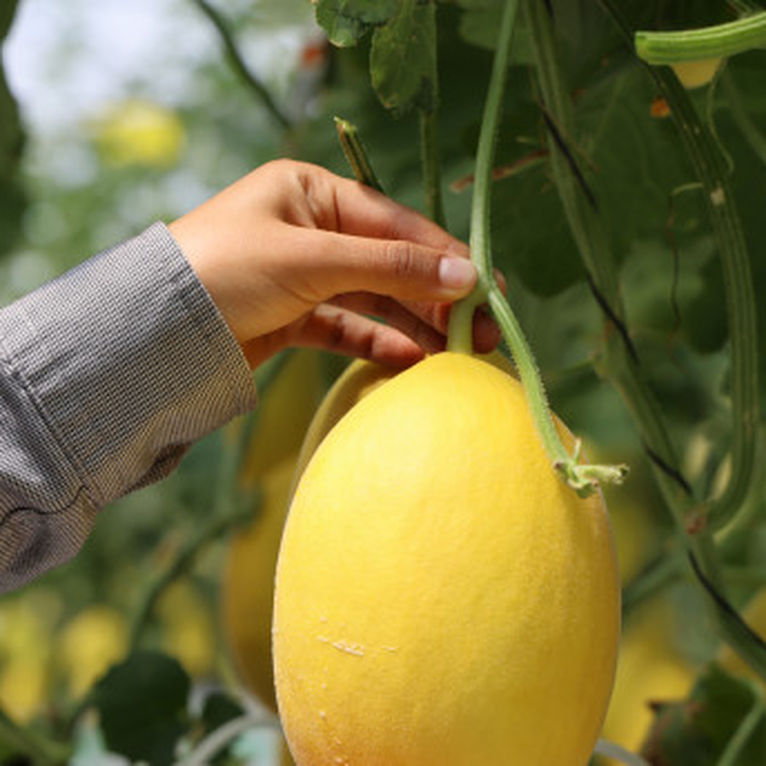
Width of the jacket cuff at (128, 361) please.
3.9 inches
